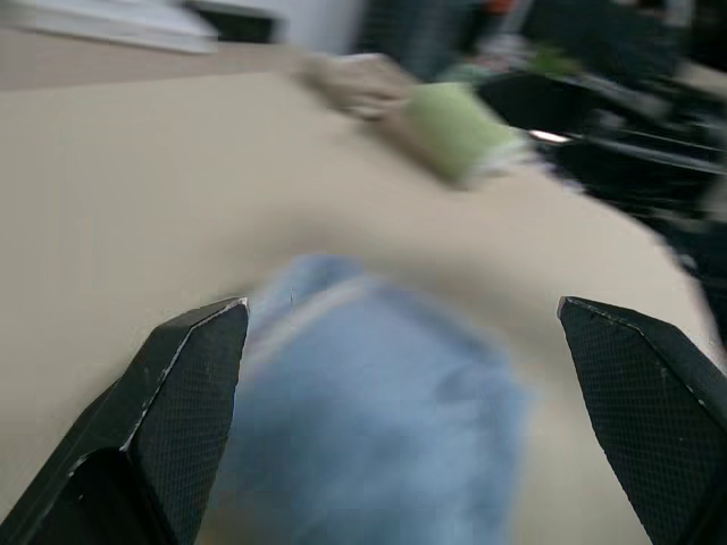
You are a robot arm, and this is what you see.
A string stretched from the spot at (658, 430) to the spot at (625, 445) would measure 10 millimeters.
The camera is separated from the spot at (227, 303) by 97 millimeters.
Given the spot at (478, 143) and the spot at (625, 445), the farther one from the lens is the spot at (478, 143).
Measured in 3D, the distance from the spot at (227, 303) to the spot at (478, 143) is 447 millimeters.
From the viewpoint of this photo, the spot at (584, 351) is 94 millimeters away.
